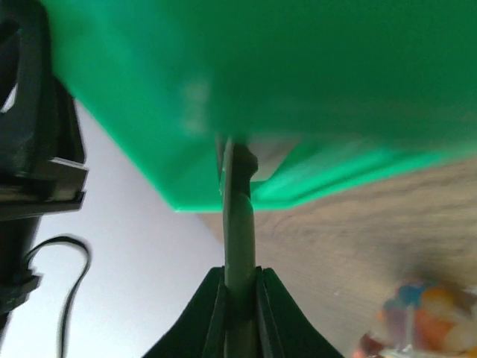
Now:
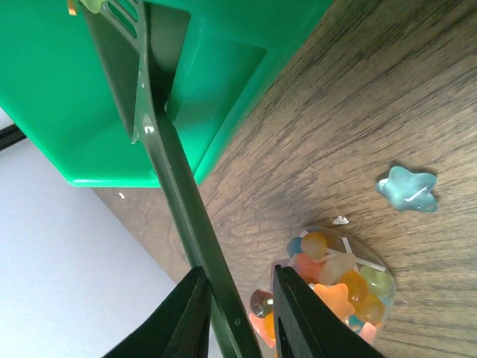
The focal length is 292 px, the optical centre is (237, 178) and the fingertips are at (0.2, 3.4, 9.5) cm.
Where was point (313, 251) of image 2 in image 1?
[436, 310]
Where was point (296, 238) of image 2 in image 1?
[412, 288]
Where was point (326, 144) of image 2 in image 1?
out of view
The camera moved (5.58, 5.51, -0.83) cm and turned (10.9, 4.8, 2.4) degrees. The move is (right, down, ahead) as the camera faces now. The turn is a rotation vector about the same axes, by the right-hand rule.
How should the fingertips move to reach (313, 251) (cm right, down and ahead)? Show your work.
Match in image 1: (436, 310)
Lens distortion: small
Corrected for the turn = (436, 310) rotated by (-10.9, -4.8, -2.4) degrees = (427, 365)
Parallax in x = 427 − 313 = 114 px
Pixels from centre = 427 − 237 = 190 px
Depth = (focal length × move right − pixels from centre × move ahead) / parallax = (292 × 5.58 − 190 × (-0.83)) / 114 = (1629.36 − (-157.7)) / 114 = 1787.06 / 114 = 15.7 cm
Right of the camera = (x − centre x) × depth / focal length = (313 − 237) × 15.7 / 292 = 4.1 cm
Down from the camera = (y − centre y) × depth / focal length = (251 − 178) × 15.7 / 292 = 3.9 cm
Offset = (right, down, depth) − fingertips = (4.1, 3.9, 15.7) − (0.2, 3.4, 9.5) = (3.9, 0.5, 6.2) cm
Between the fingers? no
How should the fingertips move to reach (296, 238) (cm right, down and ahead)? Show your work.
Match in image 1: (412, 288)
Lens distortion: small
Corrected for the turn = (412, 288) rotated by (-10.9, -4.8, -2.4) degrees = (400, 342)
Parallax in x = 400 − 296 = 104 px
Pixels from centre = 400 − 237 = 163 px
Depth = (focal length × move right − pixels from centre × move ahead) / parallax = (292 × 5.58 − 163 × (-0.83)) / 104 = (1629.36 − (-135.29)) / 104 = 1764.65 / 104 = 17.0 cm
Right of the camera = (x − centre x) × depth / focal length = (296 − 237) × 17.0 / 292 = 3.4 cm
Down from the camera = (y − centre y) × depth / focal length = (238 − 178) × 17.0 / 292 = 3.5 cm
Offset = (right, down, depth) − fingertips = (3.4, 3.5, 17.0) − (0.2, 3.4, 9.5) = (3.2, 0.1, 7.5) cm
Between the fingers? no
